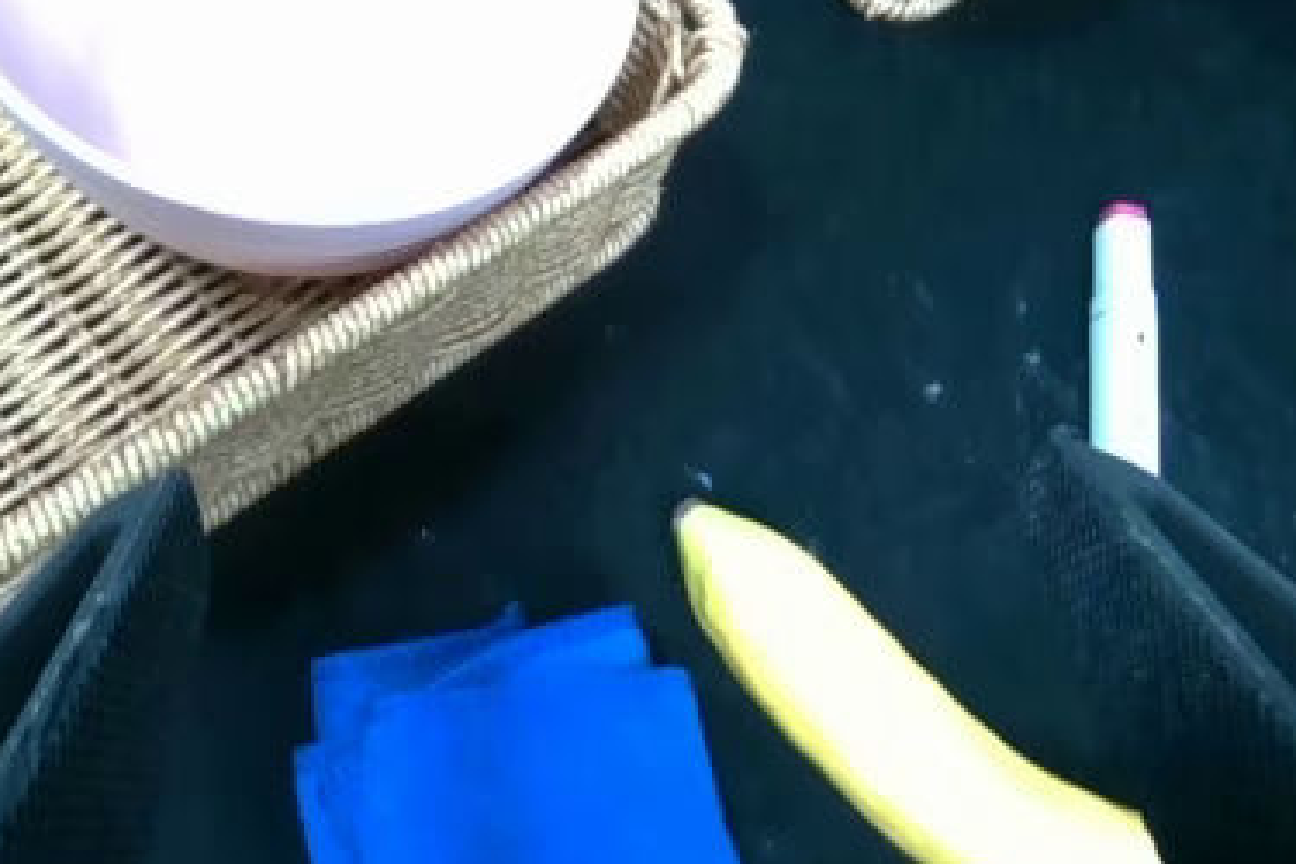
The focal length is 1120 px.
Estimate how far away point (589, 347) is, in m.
0.305
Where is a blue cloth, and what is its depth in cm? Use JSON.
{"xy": [520, 841], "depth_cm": 23.2}
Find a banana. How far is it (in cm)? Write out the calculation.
Location: (1041, 848)
Edge pixels: (868, 818), (955, 706)
Span in the image = √((955 - 868)² + (818 - 706)²) = 142 px
Real span ≈ 3.4 cm
Depth = focal length · real span / span in the image = 1120 · 3.4 / 142 = 26.8 cm
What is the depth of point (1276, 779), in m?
0.082
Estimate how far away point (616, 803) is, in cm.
24.1
